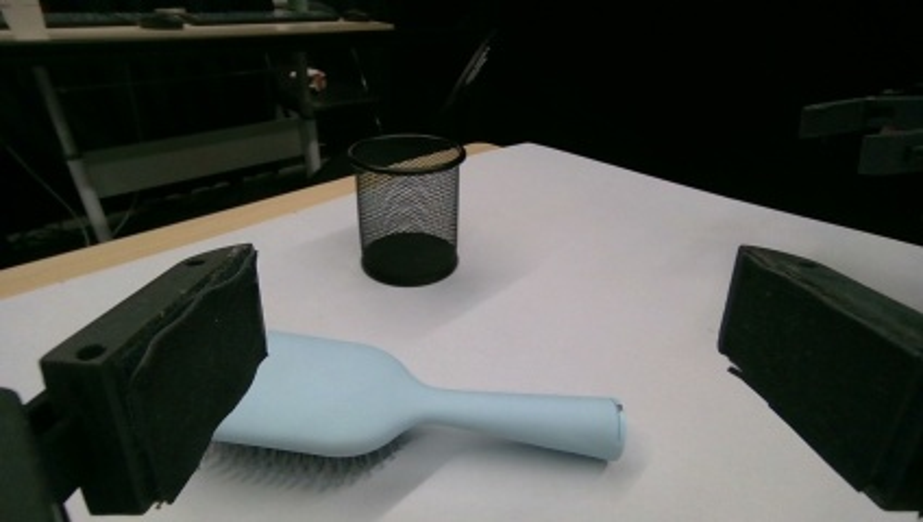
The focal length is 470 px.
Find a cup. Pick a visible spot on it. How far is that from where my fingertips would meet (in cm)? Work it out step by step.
Where the fingertips would meet: at (503, 269), depth ≈ 11.2 cm
Cup: at (408, 246), depth ≈ 36.2 cm
Ahead = object depth - fingertip depth = 36.2 - 11.2 = 25.0 cm
Right of the fingertips ≈ -5.1 cm
Down from the fingertips ≈ -1.3 cm
Straight-line distance = sqrt(ahead^2 + right^2 + down^2) = sqrt(25.0^2 + (-5.1)^2 + (-1.3)^2) = 25.5 cm
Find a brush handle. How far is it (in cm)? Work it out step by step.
Location: (575, 425)
Edges: (424, 417), (624, 430)
Size in the image = sqrt((624 - 424)^2 + (430 - 417)^2) = 200 px
Real size ≈ 9.8 cm
Depth = focal length * real size / size in the image = 470 * 9.8 / 200 = 23.0 cm
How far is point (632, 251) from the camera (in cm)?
44.2
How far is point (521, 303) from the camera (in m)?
0.363
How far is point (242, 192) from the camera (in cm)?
211.4
